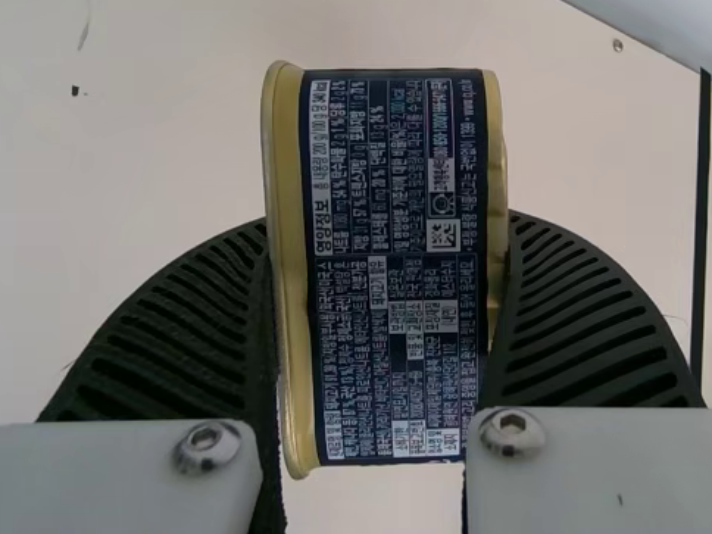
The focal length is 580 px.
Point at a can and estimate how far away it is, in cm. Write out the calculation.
Location: (393, 267)
Opposite edges: (377, 69), (404, 462)
Size in pixels = √((404 - 377)² + (462 - 69)²) = 394 px
Physical size ≈ 8.1 cm
Distance = focal length · physical size / size in pixels = 580 · 8.1 / 394 = 11.9 cm
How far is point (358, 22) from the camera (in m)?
0.467
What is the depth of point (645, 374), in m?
0.084
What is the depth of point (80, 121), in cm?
35.3
